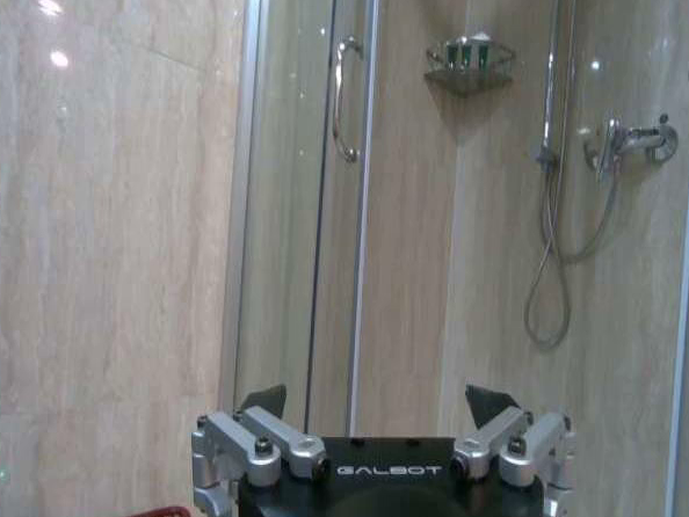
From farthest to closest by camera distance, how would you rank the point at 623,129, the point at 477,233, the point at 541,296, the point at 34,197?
the point at 477,233 > the point at 541,296 > the point at 623,129 > the point at 34,197

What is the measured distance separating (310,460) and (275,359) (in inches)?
37.10

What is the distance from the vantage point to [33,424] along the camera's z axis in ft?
2.50

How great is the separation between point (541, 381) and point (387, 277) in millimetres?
529

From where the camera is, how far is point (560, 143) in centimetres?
113.2

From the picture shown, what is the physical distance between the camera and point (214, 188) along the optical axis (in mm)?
944

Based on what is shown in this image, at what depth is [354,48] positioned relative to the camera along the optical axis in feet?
2.16

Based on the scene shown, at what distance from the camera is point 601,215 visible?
103.7 centimetres

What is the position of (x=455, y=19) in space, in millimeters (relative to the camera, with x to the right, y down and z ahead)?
(420, -680, 1438)

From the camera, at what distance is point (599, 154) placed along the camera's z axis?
41.33 inches

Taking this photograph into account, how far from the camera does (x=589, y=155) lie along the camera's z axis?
107.4 cm

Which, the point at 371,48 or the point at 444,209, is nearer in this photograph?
the point at 371,48

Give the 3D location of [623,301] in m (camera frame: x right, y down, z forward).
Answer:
(0.739, 0.086, 0.976)

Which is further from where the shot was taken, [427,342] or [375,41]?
[427,342]

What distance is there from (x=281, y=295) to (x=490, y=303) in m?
0.71

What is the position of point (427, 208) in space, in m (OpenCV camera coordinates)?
(0.301, -0.138, 1.372)

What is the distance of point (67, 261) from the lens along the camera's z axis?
787 mm

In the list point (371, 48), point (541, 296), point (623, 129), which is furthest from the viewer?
point (541, 296)

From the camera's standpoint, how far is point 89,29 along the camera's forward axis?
0.80 meters

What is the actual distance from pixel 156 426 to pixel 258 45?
72.9 cm

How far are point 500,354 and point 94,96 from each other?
121.8 centimetres

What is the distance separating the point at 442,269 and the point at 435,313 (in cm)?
12.8
